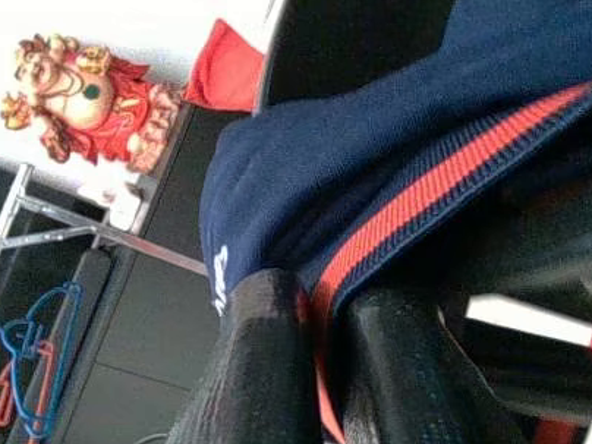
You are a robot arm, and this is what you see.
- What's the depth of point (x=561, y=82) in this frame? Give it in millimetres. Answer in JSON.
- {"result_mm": 87}
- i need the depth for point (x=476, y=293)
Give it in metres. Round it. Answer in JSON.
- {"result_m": 0.09}
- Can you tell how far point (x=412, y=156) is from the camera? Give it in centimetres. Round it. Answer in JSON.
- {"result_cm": 10}
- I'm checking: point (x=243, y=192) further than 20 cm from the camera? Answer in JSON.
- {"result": false}
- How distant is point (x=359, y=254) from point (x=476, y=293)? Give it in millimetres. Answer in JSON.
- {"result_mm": 20}
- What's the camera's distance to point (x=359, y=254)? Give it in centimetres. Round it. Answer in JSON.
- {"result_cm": 8}
